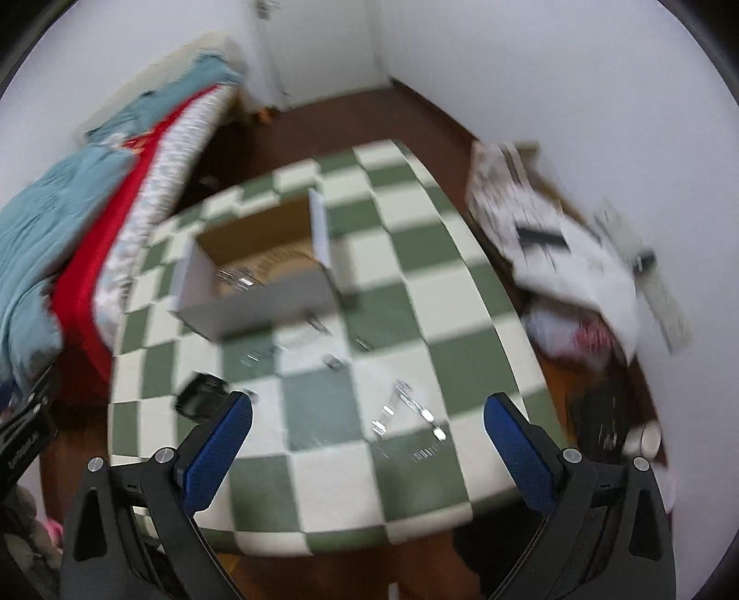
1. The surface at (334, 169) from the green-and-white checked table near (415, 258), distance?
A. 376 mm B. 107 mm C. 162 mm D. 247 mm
D. 247 mm
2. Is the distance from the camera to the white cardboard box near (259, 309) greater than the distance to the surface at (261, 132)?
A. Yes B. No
B. No
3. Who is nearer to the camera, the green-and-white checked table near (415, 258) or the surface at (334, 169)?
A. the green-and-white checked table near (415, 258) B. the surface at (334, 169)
A. the green-and-white checked table near (415, 258)
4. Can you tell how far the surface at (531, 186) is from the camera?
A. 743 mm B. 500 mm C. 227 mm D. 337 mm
A. 743 mm
